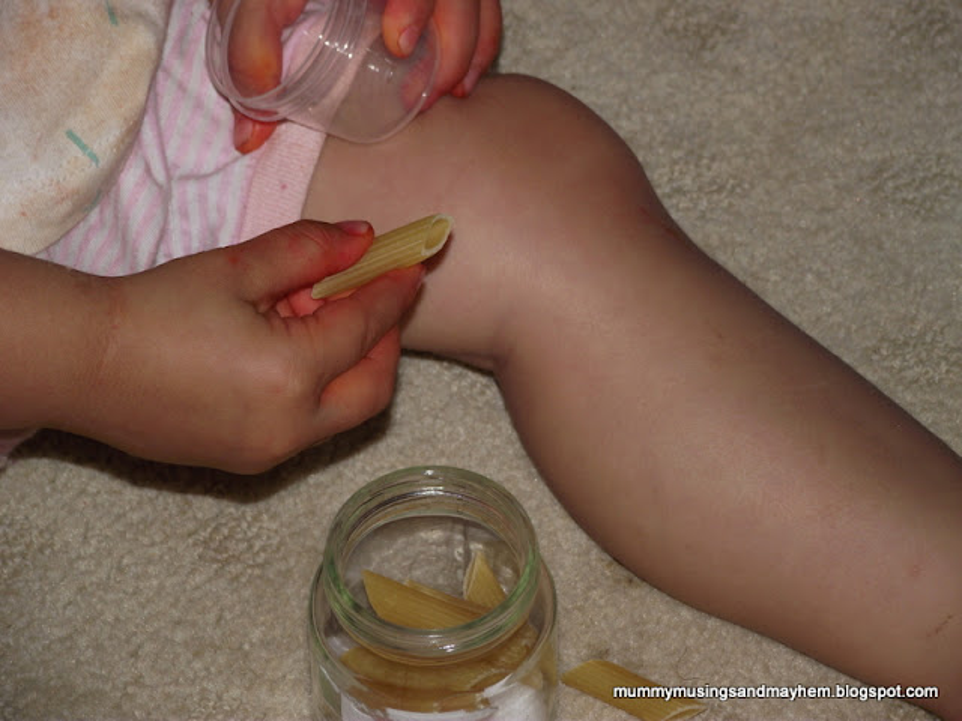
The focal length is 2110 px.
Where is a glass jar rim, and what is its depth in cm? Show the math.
Pixel: (412, 505)
Opposite edges: (313, 592), (532, 529)
Apparent span = √((532 − 313)² + (592 − 529)²) = 228 px
Real span ≈ 6.0 cm
Distance = focal length × real span ÷ apparent span = 2110 × 6.0 ÷ 228 = 55.5 cm
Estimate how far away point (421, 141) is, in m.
0.608
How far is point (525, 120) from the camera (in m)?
0.621
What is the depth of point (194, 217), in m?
0.600
